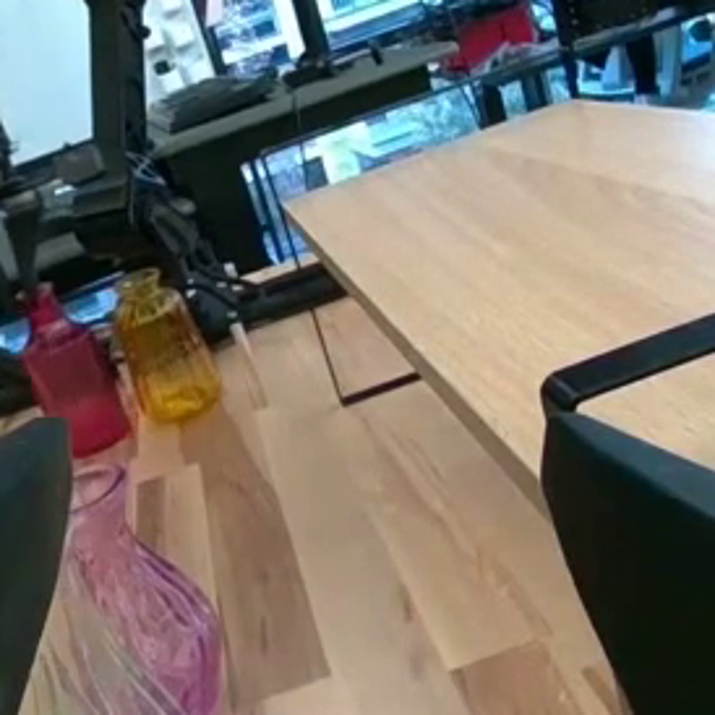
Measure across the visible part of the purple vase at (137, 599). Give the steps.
Physical span ≈ 4.6 cm
Endpoints: (104, 621), (181, 571)
Span in pixels = sqrt((181 - 104)^2 + (621 - 571)^2) = 92 px
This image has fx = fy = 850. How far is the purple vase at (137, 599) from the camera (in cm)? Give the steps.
Depth = focal length * physical span / span in pixels = 850 * 4.6 / 92 = 42.5 cm
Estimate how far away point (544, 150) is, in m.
0.437
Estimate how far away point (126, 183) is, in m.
0.712
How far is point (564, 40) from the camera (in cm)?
243.5
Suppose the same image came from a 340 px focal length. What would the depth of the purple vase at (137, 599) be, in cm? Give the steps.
Depth = focal length * physical span / span in pixels = 340 * 4.6 / 92 = 17.0 cm
